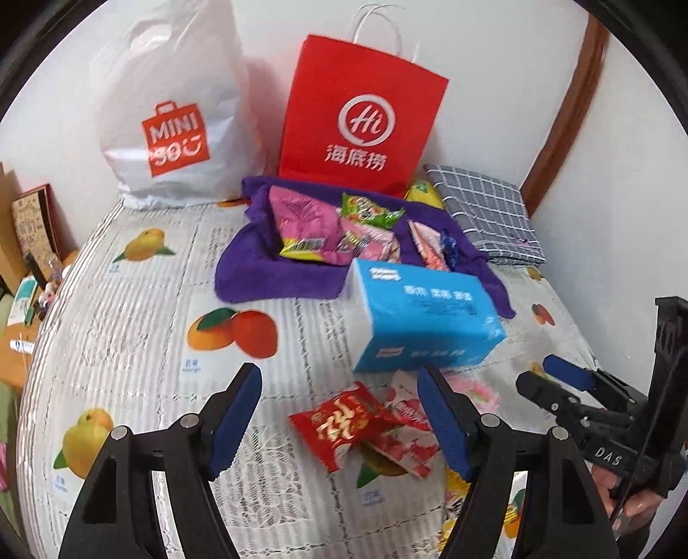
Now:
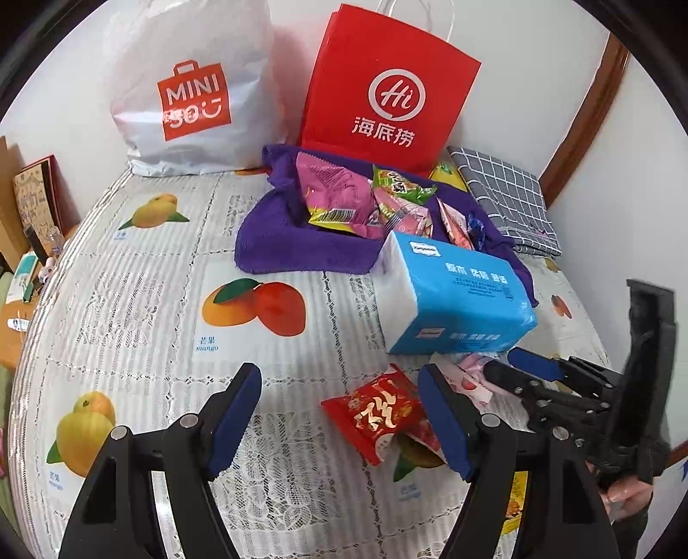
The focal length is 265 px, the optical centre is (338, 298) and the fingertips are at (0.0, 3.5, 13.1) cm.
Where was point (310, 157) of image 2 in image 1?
[282, 189]
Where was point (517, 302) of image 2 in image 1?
[482, 317]
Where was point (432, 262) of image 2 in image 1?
[390, 287]
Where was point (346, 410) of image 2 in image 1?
[310, 423]
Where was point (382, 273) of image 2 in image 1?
[347, 298]
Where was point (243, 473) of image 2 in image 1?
[221, 477]
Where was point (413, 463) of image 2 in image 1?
[376, 471]
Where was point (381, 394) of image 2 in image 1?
[340, 409]
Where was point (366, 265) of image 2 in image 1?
[334, 291]
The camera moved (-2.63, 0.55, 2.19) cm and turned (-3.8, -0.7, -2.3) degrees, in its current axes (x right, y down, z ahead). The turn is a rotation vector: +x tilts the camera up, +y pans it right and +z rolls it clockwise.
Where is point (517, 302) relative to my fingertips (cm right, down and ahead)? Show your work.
Match in image 1: (482, 317)
Lens distortion: too large to triangulate
Depth by eye ~ 20.8 cm
Right of the camera ~ 16.9 cm
Down from the camera ~ 0.3 cm
Offset = (right, down, depth) - fingertips = (16.9, 0.3, 20.8) - (0.0, 3.5, 13.1) = (16.9, -3.2, 7.7) cm
Is that point where the fingertips would close? no
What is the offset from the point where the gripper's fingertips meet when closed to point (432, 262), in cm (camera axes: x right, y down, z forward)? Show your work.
Match in image 1: (390, 287)
Lens distortion: too large to triangulate
Depth by eye ~ 19.9 cm
Right of the camera ~ 7.4 cm
Down from the camera ~ -2.8 cm
Offset = (right, down, depth) - fingertips = (7.4, -2.8, 19.9) - (0.0, 3.5, 13.1) = (7.4, -6.3, 6.8) cm
Is that point where the fingertips would close? no
